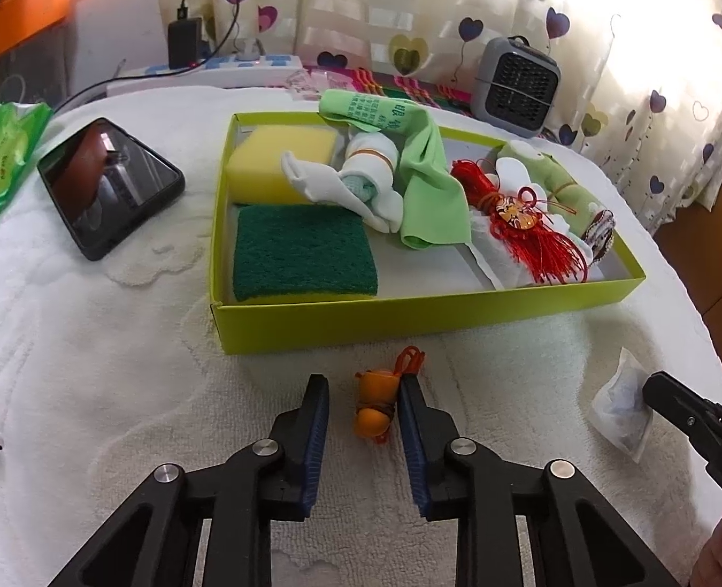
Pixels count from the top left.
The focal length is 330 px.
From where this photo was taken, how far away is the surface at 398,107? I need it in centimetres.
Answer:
~18.1 centimetres
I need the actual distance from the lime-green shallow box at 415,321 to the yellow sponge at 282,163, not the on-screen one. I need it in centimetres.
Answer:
~8.8 centimetres
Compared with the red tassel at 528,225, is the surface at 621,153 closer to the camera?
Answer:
No
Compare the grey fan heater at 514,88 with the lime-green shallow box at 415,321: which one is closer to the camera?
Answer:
The lime-green shallow box
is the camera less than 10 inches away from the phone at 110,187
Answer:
Yes
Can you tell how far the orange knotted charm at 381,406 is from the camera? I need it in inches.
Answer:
~4.4 inches
